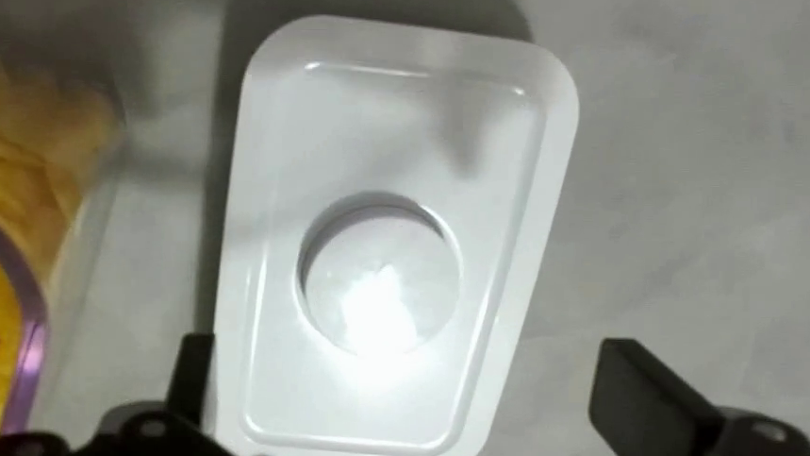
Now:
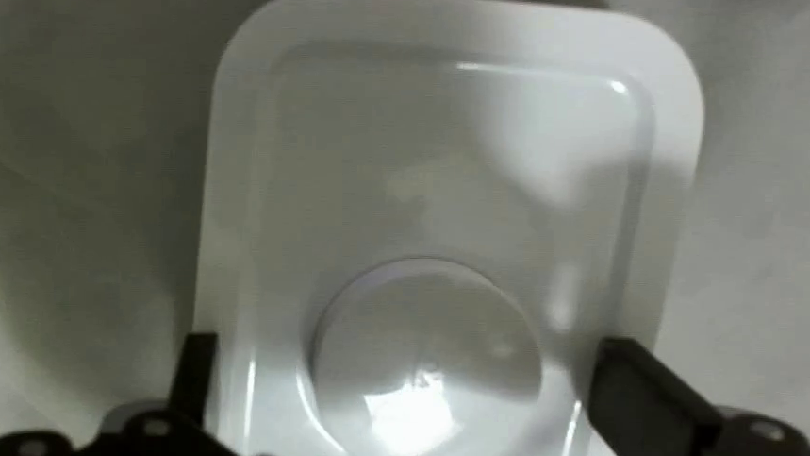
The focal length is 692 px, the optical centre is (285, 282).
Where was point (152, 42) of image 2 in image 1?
[200, 18]
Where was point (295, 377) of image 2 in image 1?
[290, 284]
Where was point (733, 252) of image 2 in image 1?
[599, 215]
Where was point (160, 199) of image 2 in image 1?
[194, 141]
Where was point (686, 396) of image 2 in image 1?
on the gripper
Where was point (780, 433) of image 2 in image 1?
on the gripper
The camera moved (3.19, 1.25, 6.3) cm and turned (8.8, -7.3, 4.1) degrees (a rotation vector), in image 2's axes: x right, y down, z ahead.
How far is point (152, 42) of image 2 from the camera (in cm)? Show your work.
In image 1: (200, 18)
Lens distortion: small
With the camera's turn undone = (200, 18) rotated by (-8.8, 7.3, -4.1) degrees = (276, 139)
Shift in x = 276 - 152 = 124 px
Pixels from centre = 276 - 285 = -9 px
Depth = (focal length * move right - pixels from centre * move ahead) / shift = (692 * 3.19 - (-9) * 6.3) / 124 = (2207.48 - (-56.7)) / 124 = 2264.18 / 124 = 18.3 cm
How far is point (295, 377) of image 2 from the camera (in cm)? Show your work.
In image 1: (290, 284)
Lens distortion: small
With the camera's turn undone = (290, 284) rotated by (-8.8, 7.3, -4.1) degrees = (383, 388)
Shift in x = 383 - 295 = 88 px
Pixels from centre = 383 - 285 = 98 px
Depth = (focal length * move right - pixels from centre * move ahead) / shift = (692 * 3.19 - 98 * 6.3) / 88 = (2207.48 - 617.4) / 88 = 1590.08 / 88 = 18.1 cm
